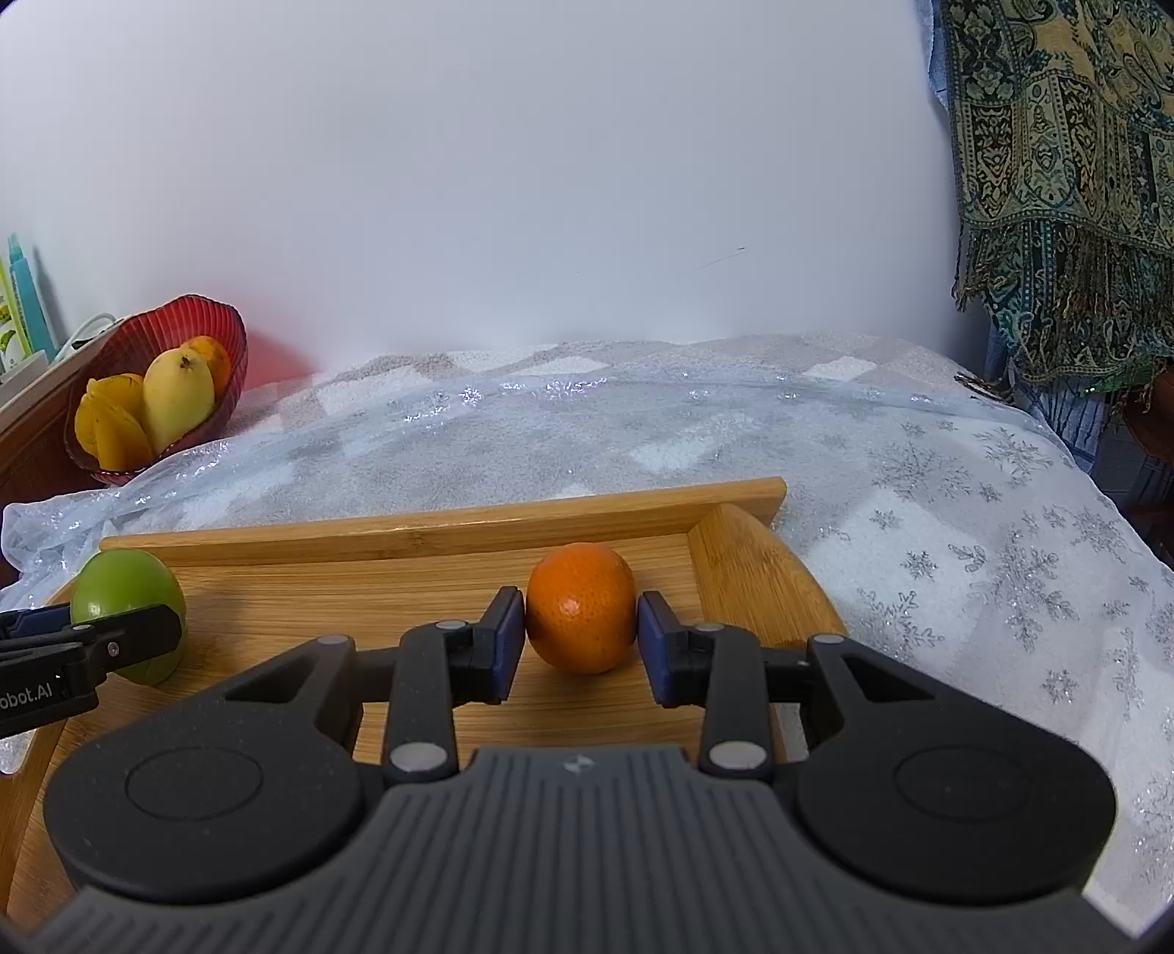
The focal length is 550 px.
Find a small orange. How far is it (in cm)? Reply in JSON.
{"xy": [580, 616], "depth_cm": 13.9}
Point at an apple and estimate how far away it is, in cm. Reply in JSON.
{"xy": [124, 587], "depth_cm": 15.8}
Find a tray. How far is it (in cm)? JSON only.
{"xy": [366, 587], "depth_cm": 21.8}
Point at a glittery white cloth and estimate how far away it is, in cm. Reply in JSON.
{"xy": [954, 514], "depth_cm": 22.7}
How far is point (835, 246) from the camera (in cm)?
45.6
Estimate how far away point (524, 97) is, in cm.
39.4
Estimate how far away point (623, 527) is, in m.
0.22
